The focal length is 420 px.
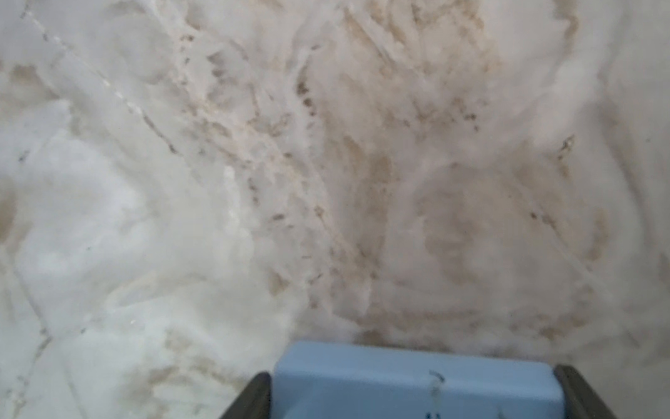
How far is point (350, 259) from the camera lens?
4.22 inches

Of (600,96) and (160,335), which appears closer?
(600,96)

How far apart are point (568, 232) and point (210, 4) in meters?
0.106

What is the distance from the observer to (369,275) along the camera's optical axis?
106 millimetres

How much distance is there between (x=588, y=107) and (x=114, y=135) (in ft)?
0.397

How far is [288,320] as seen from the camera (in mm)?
112

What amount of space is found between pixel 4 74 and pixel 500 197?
0.443ft

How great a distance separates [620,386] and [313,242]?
79mm

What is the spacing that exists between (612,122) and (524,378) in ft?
0.191

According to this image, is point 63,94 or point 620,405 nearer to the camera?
point 620,405

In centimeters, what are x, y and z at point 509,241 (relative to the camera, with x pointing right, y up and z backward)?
(4.2, -0.7, -9.7)

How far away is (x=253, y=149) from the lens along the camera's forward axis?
0.112 m

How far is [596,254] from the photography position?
92mm

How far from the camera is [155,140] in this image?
0.119 m

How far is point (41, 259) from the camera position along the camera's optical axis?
0.128 meters

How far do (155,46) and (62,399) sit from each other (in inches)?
3.44

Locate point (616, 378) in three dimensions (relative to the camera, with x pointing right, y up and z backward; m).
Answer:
(0.065, -0.037, -0.093)

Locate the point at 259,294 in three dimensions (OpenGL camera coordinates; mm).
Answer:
(-17, -19, -114)

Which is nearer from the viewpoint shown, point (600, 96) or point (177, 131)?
point (600, 96)

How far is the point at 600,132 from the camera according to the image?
9.0cm

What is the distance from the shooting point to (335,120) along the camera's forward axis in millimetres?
106
